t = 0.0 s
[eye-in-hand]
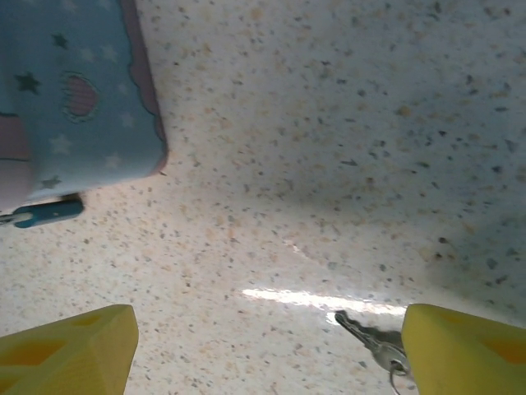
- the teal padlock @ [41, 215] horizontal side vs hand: Left
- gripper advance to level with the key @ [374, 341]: 0.6 inches
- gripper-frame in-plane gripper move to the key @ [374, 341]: Right by 1.5 inches; down by 1.0 inches
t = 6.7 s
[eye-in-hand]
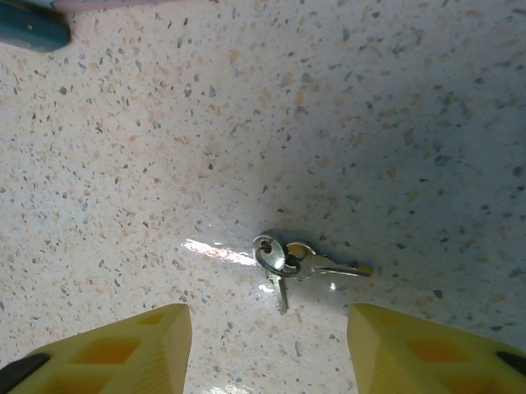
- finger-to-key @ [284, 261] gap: 0.9 inches
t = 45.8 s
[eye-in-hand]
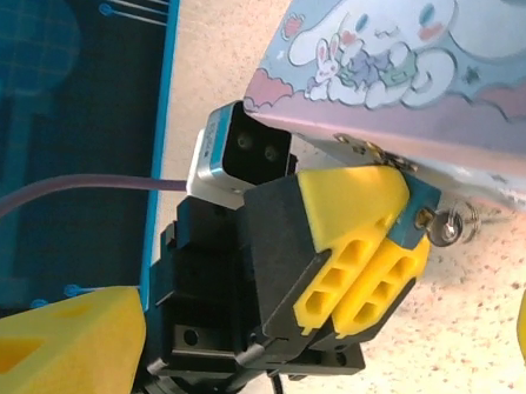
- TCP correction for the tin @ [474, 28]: Right by 1.7 inches; up by 1.6 inches
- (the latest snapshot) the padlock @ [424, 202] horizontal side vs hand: Right
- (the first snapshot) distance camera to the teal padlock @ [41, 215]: 6.4 inches
